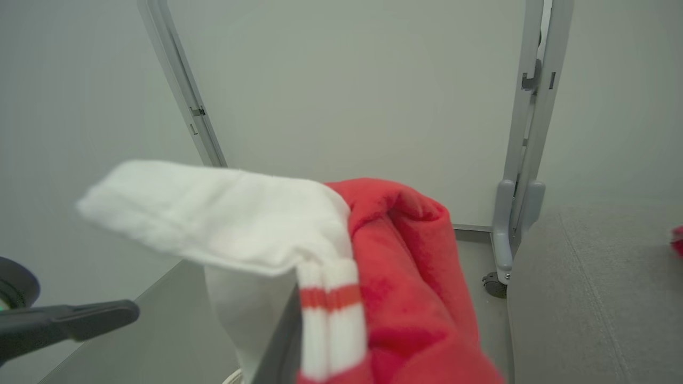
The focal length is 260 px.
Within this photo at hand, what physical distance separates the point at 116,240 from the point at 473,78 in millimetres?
996

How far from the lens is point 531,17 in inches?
20.45

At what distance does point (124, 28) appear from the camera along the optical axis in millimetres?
656

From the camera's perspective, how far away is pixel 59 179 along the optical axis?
22.26 inches

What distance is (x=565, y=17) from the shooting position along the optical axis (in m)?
0.497

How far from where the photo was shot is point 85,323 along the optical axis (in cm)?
11.7

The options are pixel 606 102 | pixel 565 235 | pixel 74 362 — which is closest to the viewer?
pixel 565 235

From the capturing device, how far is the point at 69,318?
4.47 inches

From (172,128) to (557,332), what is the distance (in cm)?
98.7

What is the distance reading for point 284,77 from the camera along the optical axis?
77.2 cm

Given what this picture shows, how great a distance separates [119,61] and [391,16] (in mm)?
696

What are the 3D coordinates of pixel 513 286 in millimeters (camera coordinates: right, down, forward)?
(330, 182, 492)

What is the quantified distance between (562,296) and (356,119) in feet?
1.976

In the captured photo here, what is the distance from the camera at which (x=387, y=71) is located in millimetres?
666

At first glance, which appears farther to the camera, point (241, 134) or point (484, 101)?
point (241, 134)

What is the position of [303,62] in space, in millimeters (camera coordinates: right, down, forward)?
(-103, -363, 728)

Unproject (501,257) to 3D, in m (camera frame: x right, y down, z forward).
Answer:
(0.420, 0.173, 0.674)

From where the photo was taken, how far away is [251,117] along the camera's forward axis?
88.2cm

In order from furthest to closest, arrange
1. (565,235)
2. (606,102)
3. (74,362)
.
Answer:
1. (74,362)
2. (606,102)
3. (565,235)

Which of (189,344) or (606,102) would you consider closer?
(606,102)

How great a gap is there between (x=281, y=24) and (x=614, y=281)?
0.836 m

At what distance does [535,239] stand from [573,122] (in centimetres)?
34.3

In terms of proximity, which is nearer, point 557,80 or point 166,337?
point 557,80
